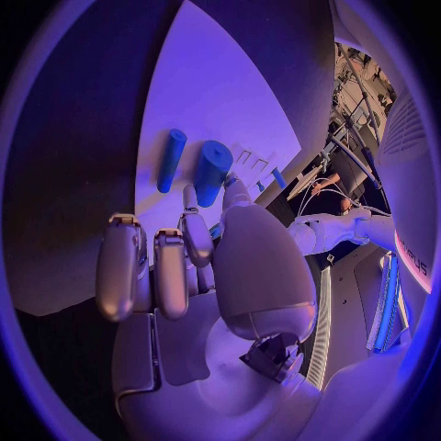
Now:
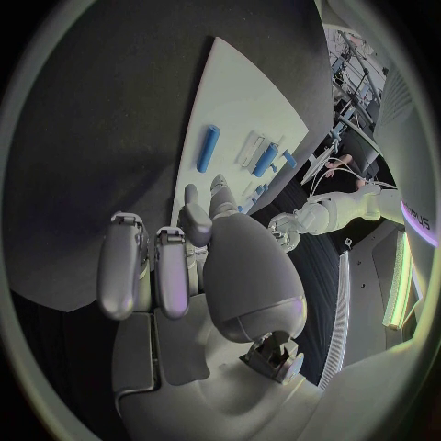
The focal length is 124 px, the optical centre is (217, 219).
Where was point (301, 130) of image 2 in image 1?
[294, 148]
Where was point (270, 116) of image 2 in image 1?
[260, 126]
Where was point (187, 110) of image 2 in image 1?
[140, 107]
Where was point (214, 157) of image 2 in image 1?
[184, 172]
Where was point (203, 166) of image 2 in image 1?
[165, 185]
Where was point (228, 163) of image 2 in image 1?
hidden
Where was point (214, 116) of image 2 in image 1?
[181, 117]
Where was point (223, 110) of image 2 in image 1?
[195, 110]
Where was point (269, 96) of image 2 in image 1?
[261, 100]
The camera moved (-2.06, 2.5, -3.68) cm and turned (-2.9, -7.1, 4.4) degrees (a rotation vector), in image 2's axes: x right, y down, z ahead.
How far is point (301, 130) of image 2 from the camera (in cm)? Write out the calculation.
In image 1: (294, 148)
Lens distortion: too large to triangulate
Estimated depth ≈ 27.0 cm
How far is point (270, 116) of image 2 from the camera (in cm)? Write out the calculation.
In image 1: (260, 126)
Lens distortion: too large to triangulate
Estimated depth ≈ 16.7 cm
